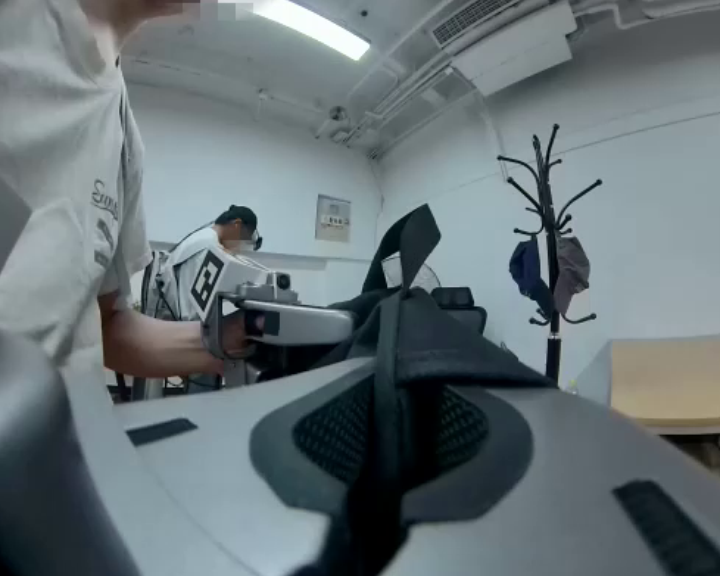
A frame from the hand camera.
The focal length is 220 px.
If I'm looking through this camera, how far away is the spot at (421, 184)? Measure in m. 2.28
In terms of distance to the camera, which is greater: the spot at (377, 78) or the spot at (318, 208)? spot at (318, 208)
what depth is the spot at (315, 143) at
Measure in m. 2.42
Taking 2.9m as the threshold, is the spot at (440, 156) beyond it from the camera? No
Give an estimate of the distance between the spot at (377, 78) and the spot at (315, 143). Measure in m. 1.10
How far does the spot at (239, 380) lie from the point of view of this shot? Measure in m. 0.21
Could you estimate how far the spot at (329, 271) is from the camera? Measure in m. 2.63
